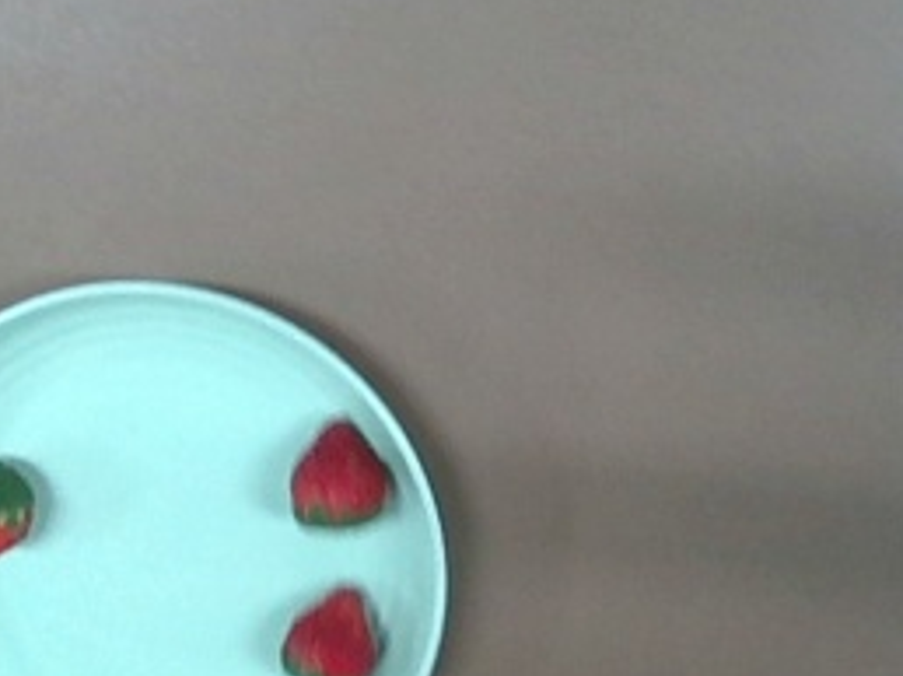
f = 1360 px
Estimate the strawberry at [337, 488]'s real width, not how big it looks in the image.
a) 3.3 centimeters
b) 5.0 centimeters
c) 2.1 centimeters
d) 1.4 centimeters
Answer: a
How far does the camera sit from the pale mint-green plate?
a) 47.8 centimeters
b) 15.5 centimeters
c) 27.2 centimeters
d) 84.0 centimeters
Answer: a
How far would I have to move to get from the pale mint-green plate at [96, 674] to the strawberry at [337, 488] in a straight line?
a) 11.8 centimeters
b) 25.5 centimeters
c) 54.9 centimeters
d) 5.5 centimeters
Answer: a
